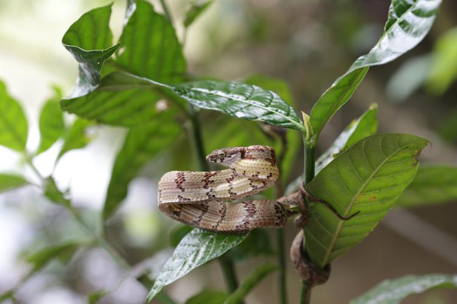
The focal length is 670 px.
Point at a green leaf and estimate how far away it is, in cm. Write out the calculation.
Pixel: (358, 192)
Edge pixels: (308, 253), (407, 135)
Size in the image = √((407 − 308)² + (253 − 135)²) = 154 px
Real size ≈ 8.2 cm
Distance from the camera = focal length × real size / size in the image = 670 × 8.2 / 154 = 35.7 cm
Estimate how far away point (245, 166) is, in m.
0.357
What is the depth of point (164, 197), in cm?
37.5
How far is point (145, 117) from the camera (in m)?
0.473
